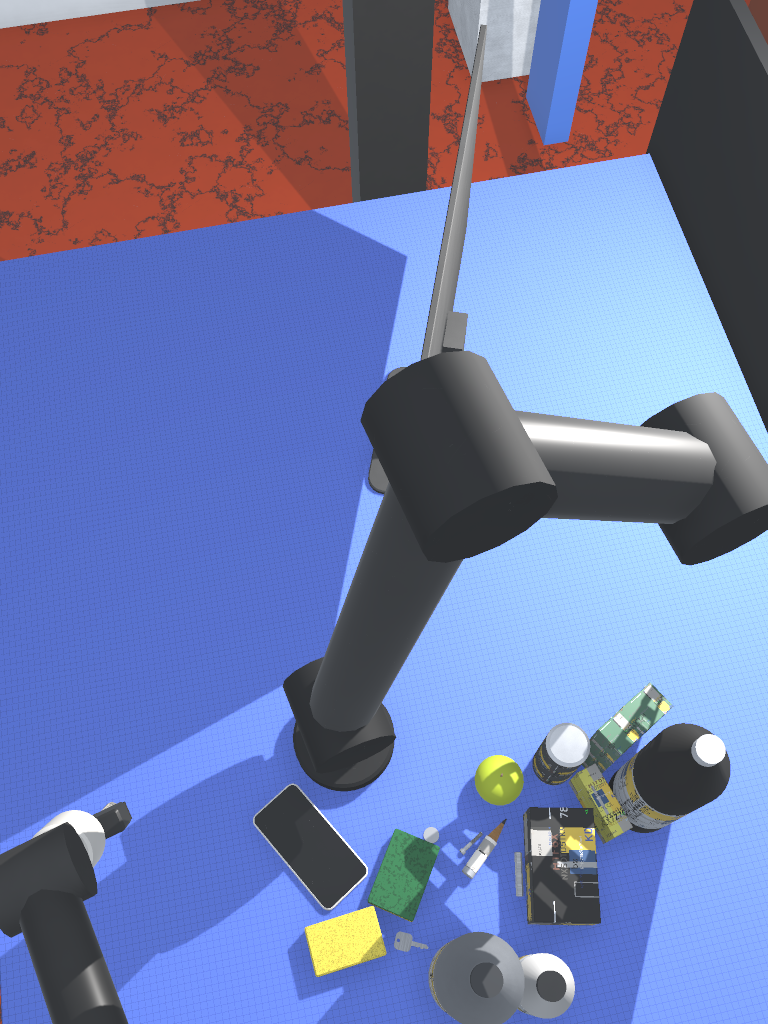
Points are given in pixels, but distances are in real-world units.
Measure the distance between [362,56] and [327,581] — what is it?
119.3 cm

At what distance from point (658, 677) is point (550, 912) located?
35.5 cm

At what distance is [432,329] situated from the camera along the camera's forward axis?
1012 millimetres

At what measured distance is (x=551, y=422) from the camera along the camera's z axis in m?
0.71

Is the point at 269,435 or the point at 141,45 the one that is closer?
the point at 269,435

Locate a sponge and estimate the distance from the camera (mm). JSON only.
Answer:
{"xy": [403, 875], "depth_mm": 1234}

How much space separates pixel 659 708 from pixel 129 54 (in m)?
2.66

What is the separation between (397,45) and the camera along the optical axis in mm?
2026

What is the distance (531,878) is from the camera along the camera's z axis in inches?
47.24

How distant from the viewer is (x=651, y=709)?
46.36 inches

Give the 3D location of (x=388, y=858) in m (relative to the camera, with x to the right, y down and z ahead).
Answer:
(0.006, 0.430, 1.242)

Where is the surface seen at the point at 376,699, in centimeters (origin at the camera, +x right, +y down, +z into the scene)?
(-0.8, 19.5, 104.0)

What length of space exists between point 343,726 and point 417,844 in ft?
0.81

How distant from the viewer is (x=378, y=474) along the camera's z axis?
4.861 feet

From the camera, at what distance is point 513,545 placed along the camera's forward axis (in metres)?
1.44

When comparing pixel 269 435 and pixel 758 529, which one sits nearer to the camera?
pixel 758 529

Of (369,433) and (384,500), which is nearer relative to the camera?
(369,433)

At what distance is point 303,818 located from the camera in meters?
1.28
